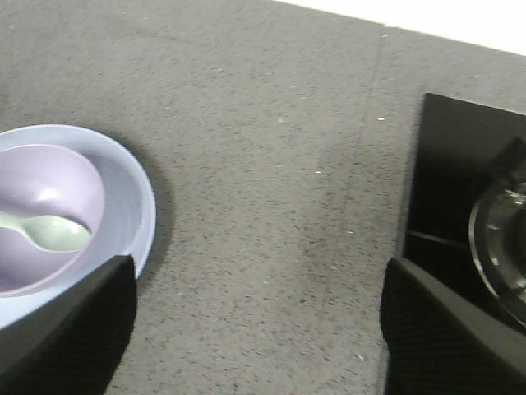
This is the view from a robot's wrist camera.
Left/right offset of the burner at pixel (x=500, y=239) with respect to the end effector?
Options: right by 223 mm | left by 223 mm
right by 223 mm
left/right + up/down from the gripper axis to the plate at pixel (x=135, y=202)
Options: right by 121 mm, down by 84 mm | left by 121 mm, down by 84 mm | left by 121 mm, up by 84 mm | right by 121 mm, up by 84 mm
left by 121 mm, down by 84 mm
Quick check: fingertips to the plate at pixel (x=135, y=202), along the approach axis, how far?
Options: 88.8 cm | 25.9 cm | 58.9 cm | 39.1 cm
25.9 cm
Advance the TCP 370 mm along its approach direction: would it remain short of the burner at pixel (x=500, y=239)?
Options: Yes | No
No
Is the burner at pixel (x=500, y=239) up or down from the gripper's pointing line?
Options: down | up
down
